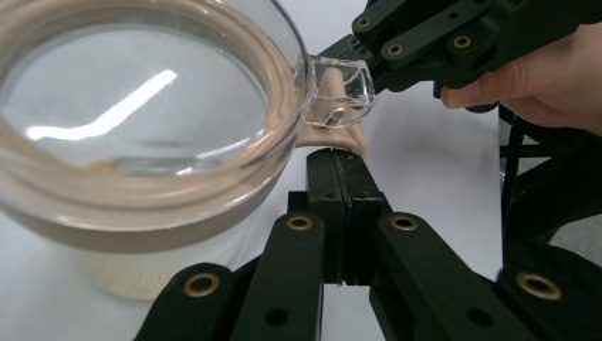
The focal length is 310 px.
Between the handle at [341, 135] and point [501, 46], the distance is 7 cm.
The handle at [341, 135] is at a depth of 11 cm.
Of point [266, 304] and point [358, 181], the shallower in depth is point [266, 304].
Between point [501, 46] and point [420, 246], the one that comes first in depth is point [420, 246].
The camera depth at point [406, 222] is 7 cm.
From the camera's viewpoint, the farther of point [459, 229] and point [382, 84] is point [459, 229].
The Euclidean distance from point [382, 84] to point [266, 304] measures 10 cm.
